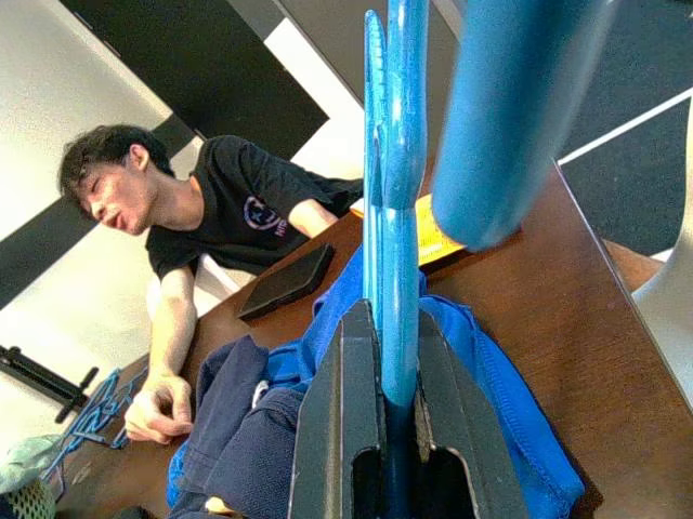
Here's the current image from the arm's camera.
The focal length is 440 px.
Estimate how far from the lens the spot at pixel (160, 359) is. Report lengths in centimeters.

roughly 70 centimetres

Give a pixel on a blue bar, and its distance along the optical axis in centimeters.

(392, 216), 7 centimetres

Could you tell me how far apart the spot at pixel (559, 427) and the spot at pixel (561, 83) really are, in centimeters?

roughly 18 centimetres

